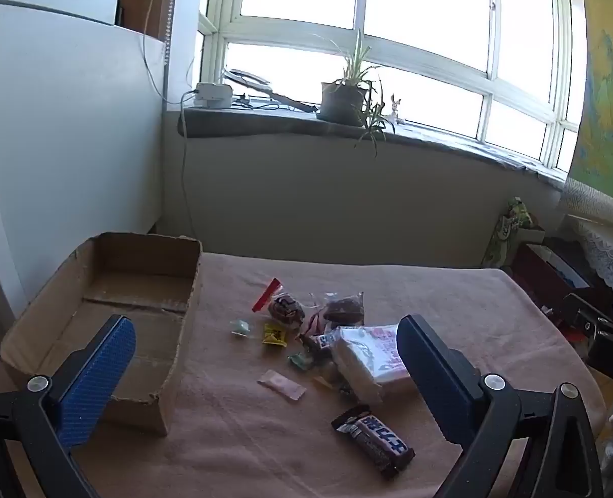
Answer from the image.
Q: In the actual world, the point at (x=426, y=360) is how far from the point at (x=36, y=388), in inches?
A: 5 in
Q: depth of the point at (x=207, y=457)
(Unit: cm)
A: 21 cm
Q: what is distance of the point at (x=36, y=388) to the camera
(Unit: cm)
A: 5 cm
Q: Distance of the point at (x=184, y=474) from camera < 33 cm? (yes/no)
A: yes
